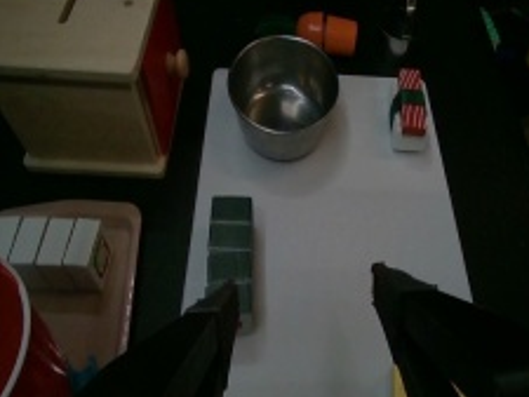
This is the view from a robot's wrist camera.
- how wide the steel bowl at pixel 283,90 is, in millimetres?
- Close to 117 millimetres.
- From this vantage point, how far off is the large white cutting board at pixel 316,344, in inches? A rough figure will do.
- 13 inches or so.
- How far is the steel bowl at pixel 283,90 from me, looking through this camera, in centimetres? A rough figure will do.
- Roughly 45 centimetres.
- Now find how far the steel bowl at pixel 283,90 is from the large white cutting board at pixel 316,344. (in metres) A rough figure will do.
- About 0.24 metres.
